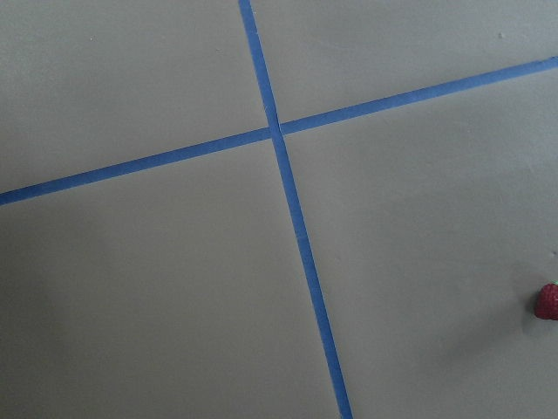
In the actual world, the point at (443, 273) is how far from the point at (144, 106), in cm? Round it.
~29 cm.
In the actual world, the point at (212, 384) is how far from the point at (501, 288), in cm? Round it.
~26 cm.
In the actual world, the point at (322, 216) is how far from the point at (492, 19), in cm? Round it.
~22 cm.
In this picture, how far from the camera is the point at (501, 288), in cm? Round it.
~35 cm.
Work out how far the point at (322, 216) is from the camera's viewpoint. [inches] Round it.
~14 in.
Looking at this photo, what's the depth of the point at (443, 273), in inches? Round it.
~14 in.
